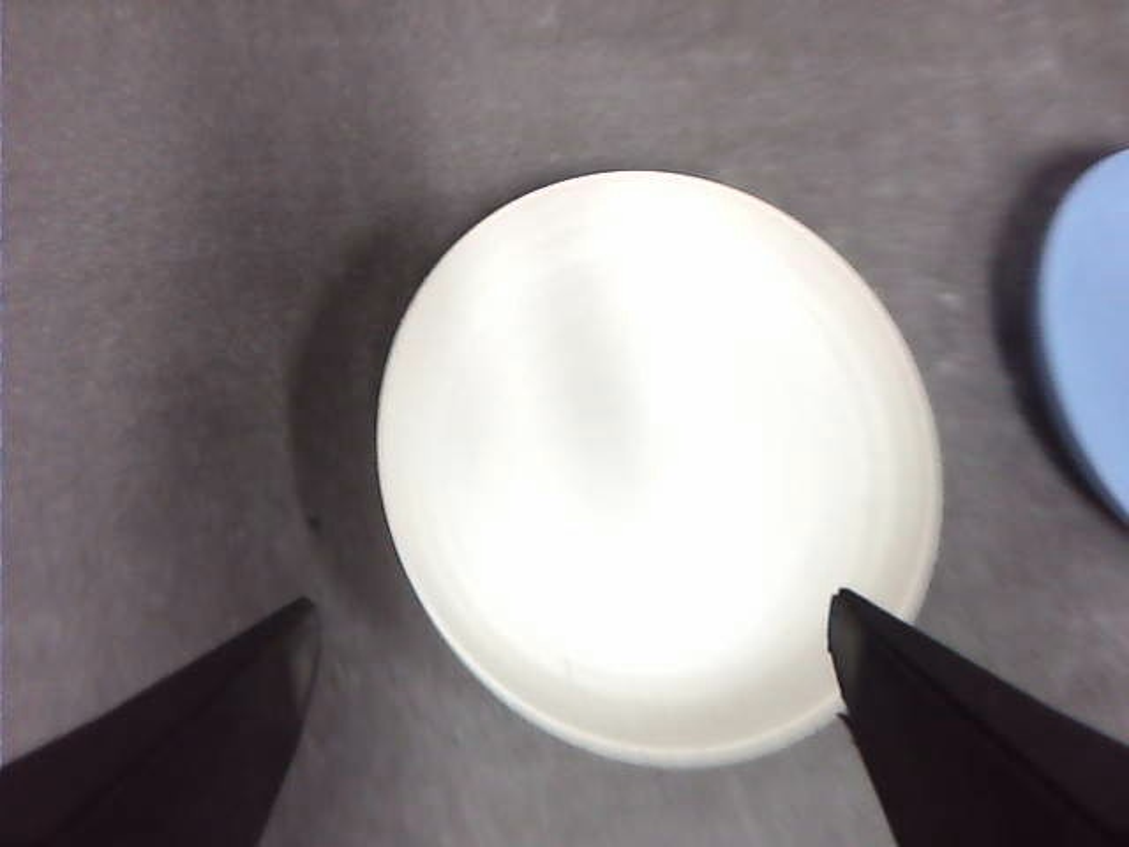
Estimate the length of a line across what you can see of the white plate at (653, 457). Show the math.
Physical size ≈ 20.7 cm
Edges: (485, 685), (827, 245)
Size in the image = √((827 − 485)² + (685 − 245)²) = 557 px
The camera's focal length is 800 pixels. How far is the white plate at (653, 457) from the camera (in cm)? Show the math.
Distance from the camera = focal length × physical size / size in the image = 800 × 20.7 / 557 = 29.7 cm
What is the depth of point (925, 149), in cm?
36.4
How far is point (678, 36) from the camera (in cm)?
34.5
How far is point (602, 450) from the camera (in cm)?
29.5
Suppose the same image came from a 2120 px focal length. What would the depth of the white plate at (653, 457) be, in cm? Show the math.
Distance from the camera = focal length × physical size / size in the image = 2120 × 20.7 / 557 = 78.8 cm
